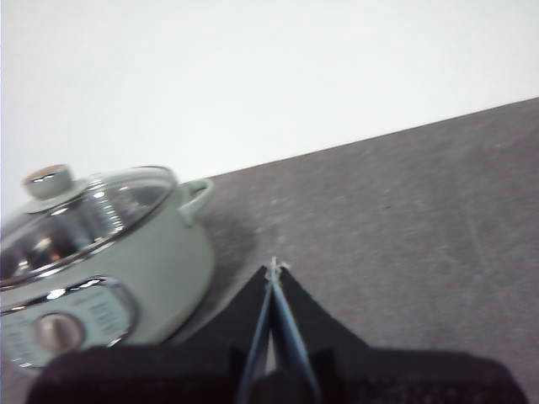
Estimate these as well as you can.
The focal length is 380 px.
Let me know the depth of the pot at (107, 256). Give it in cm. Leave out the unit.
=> 33.3
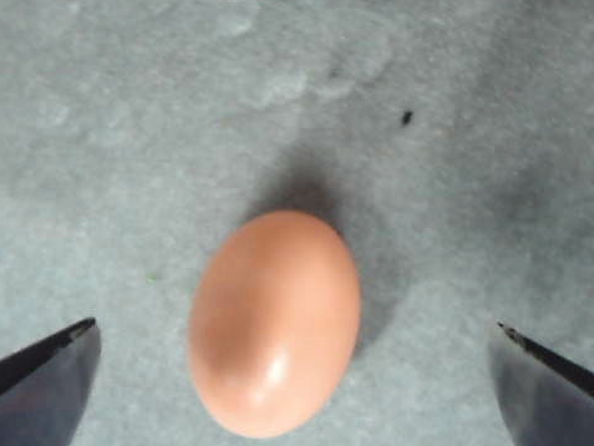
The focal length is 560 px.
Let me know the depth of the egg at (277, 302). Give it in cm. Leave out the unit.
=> 12.9
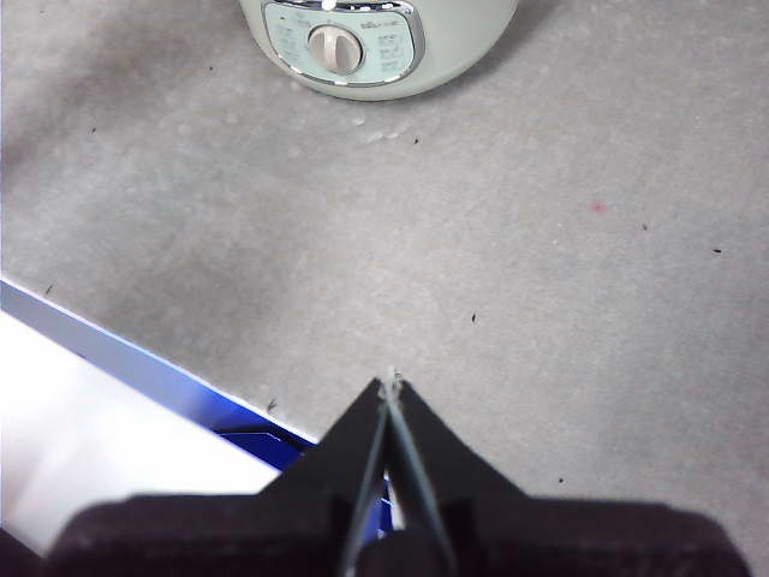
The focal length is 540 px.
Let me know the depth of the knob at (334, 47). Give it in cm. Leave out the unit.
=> 38.4
